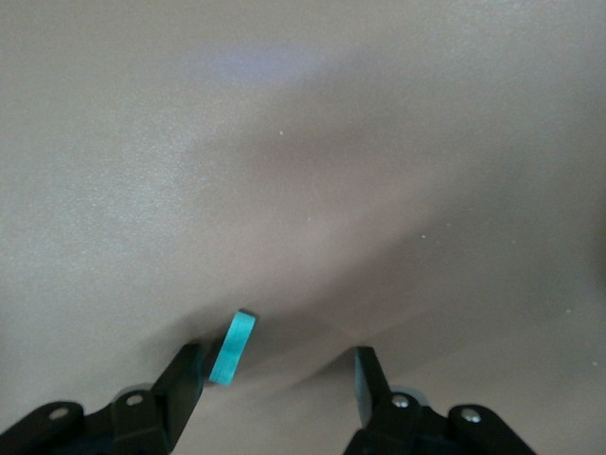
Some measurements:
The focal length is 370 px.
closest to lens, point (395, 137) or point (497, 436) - Point (497, 436)
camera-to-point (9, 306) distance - 147mm
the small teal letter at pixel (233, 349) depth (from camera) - 140mm
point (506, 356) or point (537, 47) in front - Point (537, 47)
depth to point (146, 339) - 150mm
